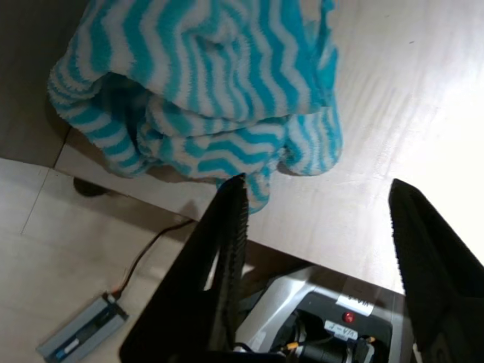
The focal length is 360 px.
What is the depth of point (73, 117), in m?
0.215
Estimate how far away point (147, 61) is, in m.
0.161
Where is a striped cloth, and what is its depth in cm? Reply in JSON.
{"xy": [191, 81], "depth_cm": 18.9}
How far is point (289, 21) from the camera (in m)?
0.228
